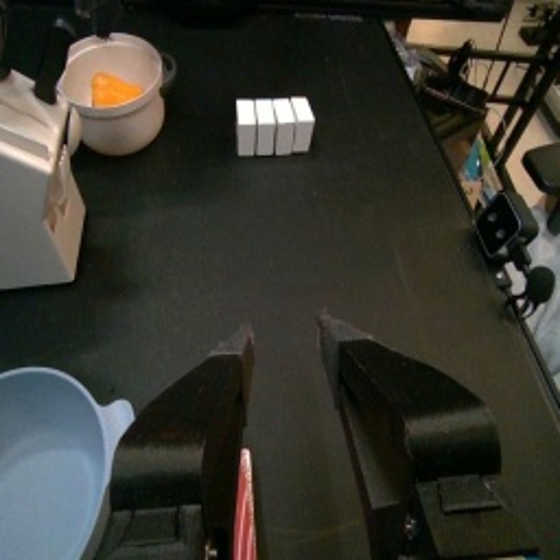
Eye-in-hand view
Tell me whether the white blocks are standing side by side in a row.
Yes, the white blocks are lined up side by side.
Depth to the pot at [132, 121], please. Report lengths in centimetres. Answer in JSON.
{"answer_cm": 39.1}
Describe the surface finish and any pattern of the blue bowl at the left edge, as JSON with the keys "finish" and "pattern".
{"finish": "smooth", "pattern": "plain"}
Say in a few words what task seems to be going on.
Robotic tabletop object manipulation
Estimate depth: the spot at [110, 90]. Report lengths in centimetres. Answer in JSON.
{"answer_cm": 39.9}
